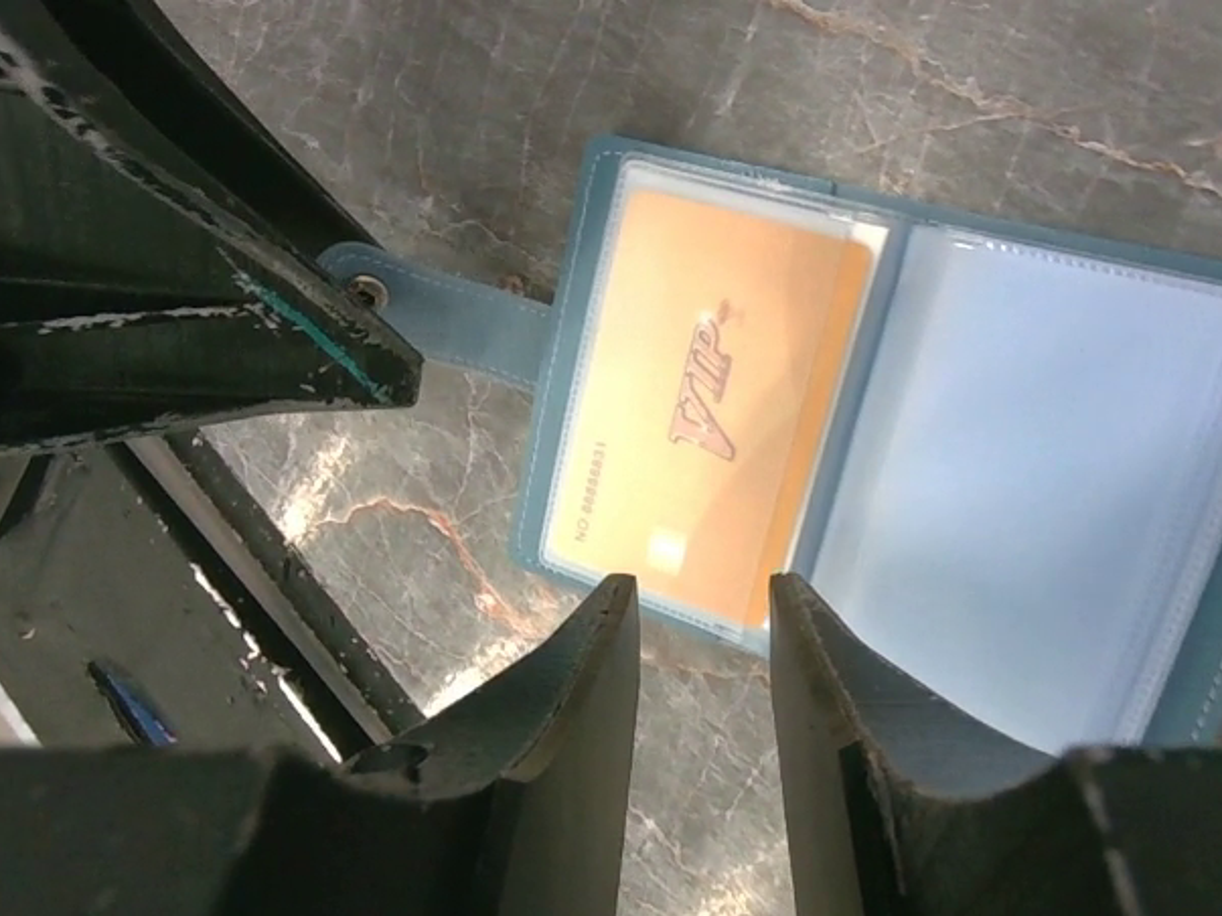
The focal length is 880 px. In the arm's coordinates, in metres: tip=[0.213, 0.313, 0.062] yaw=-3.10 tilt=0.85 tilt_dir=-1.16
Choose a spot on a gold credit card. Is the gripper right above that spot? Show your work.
Gold credit card: pixel (730, 292)
Spot straight below the gripper: (782, 549)
Gap right in the picture ~ -0.011 m
Gap up in the picture ~ 0.054 m
Picture right, in the arm's axes = (cos(yaw), sin(yaw)) = (cos(-3.10), sin(-3.10)) = (-0.999, -0.042)
Picture up, in the arm's axes = (-sin(yaw), cos(yaw)) = (0.042, -0.999)
Move = gap right * picture right + gap up * picture up = -0.011 * (-0.999, -0.042) + 0.054 * (0.042, -0.999) = (0.013, -0.053) m
Goal = tip + move = (0.213, 0.313) + (0.013, -0.053) = (0.226, 0.260) m
Length of the move = sqrt(0.013**2 + (-0.053)**2) = 0.055 m
Lined up (within 0.02 m)? 0.055 >= 0.02, so no
